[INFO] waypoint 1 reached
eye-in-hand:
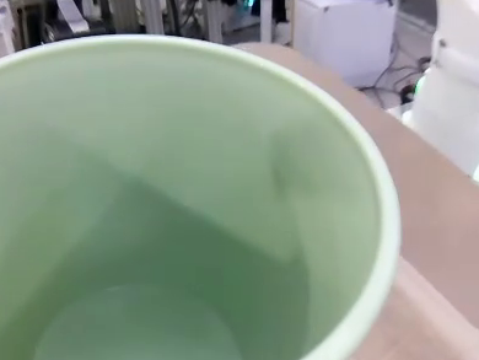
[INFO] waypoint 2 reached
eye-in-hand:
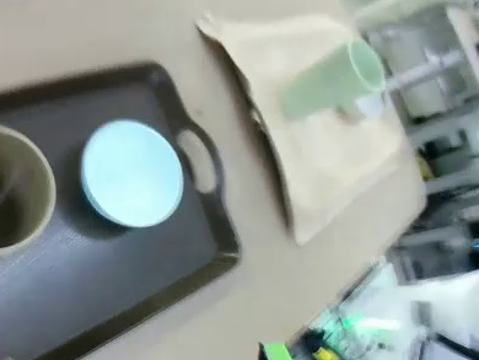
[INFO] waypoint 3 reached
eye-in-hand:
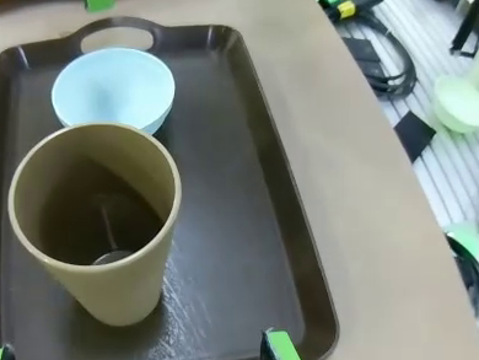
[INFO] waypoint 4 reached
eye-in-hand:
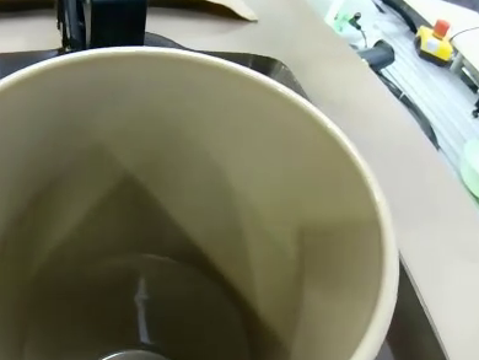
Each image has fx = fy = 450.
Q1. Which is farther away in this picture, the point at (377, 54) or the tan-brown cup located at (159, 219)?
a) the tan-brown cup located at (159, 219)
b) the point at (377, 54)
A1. b

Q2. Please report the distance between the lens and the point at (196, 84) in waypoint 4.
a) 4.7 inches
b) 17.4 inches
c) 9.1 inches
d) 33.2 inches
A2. a

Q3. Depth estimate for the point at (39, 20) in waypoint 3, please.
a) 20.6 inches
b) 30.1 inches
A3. a

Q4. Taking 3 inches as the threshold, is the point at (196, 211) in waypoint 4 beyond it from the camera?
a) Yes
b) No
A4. a

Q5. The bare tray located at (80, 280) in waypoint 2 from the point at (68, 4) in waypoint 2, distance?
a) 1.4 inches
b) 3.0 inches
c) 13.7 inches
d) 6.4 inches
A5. c

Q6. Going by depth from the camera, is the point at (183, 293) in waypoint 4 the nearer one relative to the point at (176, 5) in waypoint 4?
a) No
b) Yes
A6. b

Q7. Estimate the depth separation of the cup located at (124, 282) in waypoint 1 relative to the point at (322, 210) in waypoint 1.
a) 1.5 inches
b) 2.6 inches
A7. a

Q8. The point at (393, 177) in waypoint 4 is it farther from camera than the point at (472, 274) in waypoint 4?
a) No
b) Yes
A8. b

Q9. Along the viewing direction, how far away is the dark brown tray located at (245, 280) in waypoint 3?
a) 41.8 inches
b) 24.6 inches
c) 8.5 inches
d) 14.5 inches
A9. d

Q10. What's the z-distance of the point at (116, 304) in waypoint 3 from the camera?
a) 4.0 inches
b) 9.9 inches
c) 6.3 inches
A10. b

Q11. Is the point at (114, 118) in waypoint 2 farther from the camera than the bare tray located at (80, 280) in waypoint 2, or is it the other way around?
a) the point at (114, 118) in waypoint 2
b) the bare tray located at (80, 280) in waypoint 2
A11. a

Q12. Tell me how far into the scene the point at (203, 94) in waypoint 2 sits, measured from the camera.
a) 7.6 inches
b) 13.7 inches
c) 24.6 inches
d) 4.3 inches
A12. c

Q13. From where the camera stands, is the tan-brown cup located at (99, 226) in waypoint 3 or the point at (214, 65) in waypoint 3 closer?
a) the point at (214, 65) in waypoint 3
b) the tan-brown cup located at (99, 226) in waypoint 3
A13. b

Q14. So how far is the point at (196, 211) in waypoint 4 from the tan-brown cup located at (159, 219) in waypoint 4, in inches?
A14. 0.6 inches

